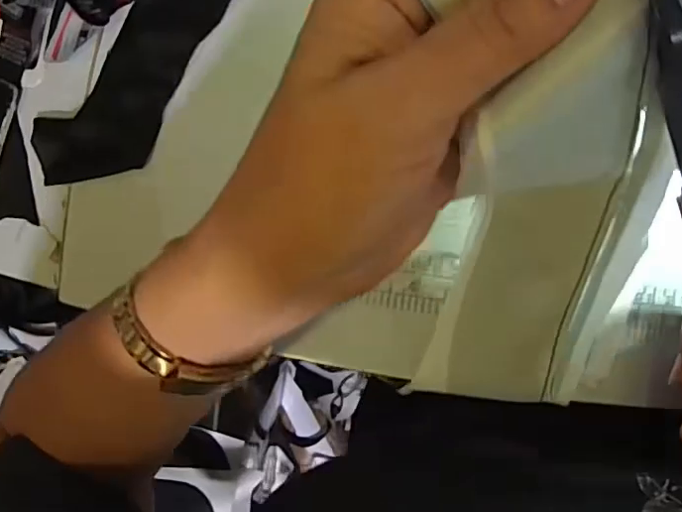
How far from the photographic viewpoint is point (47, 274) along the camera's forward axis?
1.057 ft

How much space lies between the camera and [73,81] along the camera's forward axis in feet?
1.026

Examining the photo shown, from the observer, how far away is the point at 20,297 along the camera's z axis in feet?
1.834

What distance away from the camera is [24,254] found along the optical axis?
323 millimetres

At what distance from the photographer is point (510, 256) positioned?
22.7 centimetres
